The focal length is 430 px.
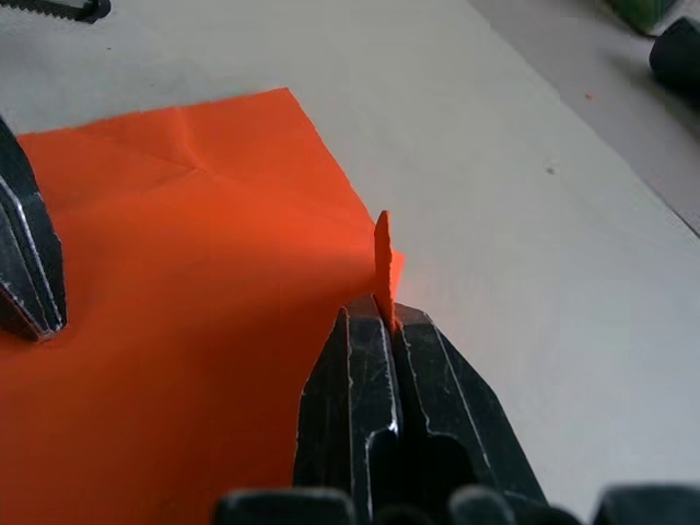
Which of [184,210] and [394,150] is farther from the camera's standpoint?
[394,150]

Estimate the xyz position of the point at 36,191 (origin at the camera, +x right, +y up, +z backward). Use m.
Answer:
(-0.070, 0.015, -0.095)

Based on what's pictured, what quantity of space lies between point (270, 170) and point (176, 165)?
29 mm

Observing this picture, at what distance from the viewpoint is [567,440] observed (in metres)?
0.12

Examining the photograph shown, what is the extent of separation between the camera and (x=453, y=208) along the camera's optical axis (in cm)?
15.7

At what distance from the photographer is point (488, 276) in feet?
0.47

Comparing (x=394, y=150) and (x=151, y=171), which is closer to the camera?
(x=151, y=171)

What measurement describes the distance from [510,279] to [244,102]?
4.49 inches

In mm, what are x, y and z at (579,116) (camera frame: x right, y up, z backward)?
(124, 77, -230)

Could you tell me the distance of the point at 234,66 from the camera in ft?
0.55

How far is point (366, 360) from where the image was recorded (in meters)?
0.07

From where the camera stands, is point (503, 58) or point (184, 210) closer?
point (184, 210)

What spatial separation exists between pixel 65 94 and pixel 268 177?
0.231ft

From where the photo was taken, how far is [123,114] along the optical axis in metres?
0.14

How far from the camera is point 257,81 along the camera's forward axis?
6.51 inches

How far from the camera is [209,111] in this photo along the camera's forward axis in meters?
0.15

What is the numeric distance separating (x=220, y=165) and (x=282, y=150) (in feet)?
0.08
